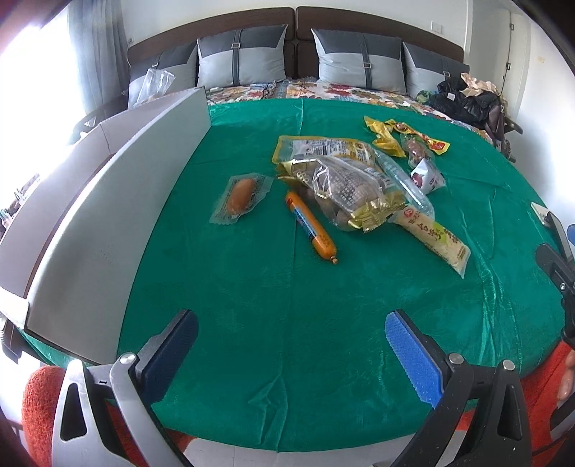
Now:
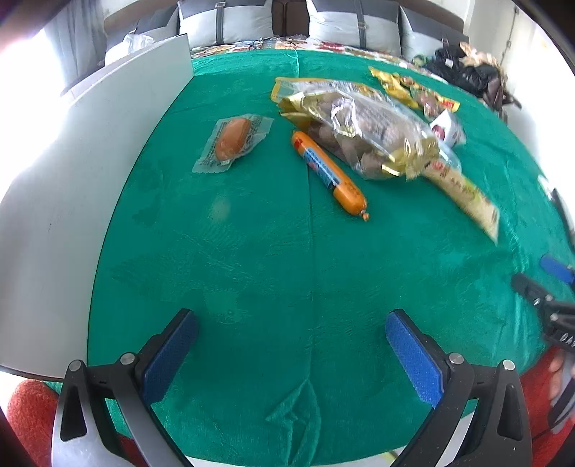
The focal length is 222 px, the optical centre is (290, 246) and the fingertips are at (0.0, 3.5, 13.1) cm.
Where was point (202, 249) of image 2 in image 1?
[214, 281]
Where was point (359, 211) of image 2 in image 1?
[329, 257]
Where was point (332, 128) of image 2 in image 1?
[313, 190]
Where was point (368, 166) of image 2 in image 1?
[340, 221]
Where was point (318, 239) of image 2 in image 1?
[297, 277]
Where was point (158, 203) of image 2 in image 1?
[183, 243]
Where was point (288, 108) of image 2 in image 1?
[283, 172]
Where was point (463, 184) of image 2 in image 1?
[431, 228]
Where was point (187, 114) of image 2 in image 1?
[205, 167]
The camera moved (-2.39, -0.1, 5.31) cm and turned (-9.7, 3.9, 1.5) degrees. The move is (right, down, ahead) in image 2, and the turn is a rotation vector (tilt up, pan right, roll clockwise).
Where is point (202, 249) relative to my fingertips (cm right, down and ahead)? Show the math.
Match in image 1: (214, 281)
Lens distortion: small
Corrected for the turn = (214, 281) rotated by (9.7, -3.9, -1.5) degrees = (198, 246)
Shift in x = 198 − 202 = -4 px, too small to triangulate
Depth by eye ≈ 13.2 cm
Right of the camera ≈ -5.6 cm
Down from the camera ≈ 0.2 cm
From the fingertips = (right, down, depth) − fingertips = (-5.6, 0.2, 13.2) − (0.0, 3.5, 13.1) = (-5.6, -3.3, 0.1) cm
Between the fingers? no
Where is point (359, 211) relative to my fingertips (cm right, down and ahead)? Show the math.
Match in image 1: (329, 257)
Lens distortion: small
Corrected for the turn = (329, 257) rotated by (9.7, -3.9, -1.5) degrees = (314, 219)
Shift in x = 314 − 359 = -45 px
Pixels from centre = 314 − 290 = 24 px
Depth = (focal length × move right − pixels from centre × move ahead) / shift = (222 × (-2.39) − 24 × 5.31) / (-45) = (-530.58 − 127.44) / (-45) = -658.02 / (-45) = 14.6 cm
Right of the camera ≈ 4.7 cm
Down from the camera ≈ -2.4 cm
From the fingertips = (right, down, depth) − fingertips = (4.7, -2.4, 14.6) − (0.0, 3.5, 13.1) = (4.7, -5.9, 1.5) cm
Between the fingers? no
